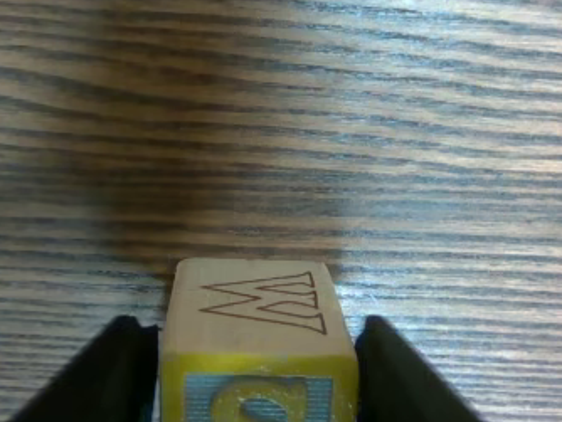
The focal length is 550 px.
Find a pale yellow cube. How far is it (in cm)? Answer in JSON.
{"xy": [258, 360], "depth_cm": 8.0}
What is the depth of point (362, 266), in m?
0.109
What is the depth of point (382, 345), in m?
0.081
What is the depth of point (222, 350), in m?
0.081
